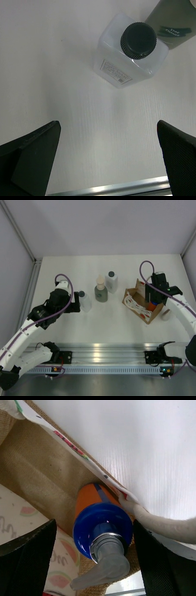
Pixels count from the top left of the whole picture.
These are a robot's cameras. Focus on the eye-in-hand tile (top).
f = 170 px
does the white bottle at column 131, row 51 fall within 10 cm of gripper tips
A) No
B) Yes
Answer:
B
